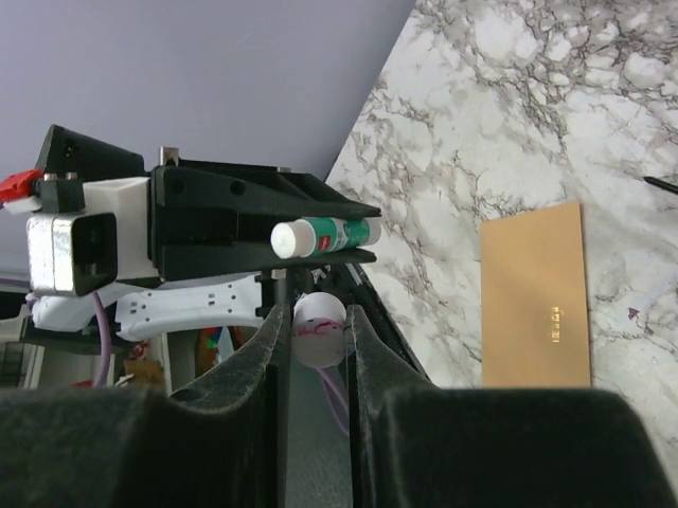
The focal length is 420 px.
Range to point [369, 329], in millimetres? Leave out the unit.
114

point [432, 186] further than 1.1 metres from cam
No

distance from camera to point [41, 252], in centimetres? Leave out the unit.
19.8

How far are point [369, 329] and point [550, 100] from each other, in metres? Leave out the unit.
0.404

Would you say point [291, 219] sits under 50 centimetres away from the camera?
Yes

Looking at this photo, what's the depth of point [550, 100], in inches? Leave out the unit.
16.3

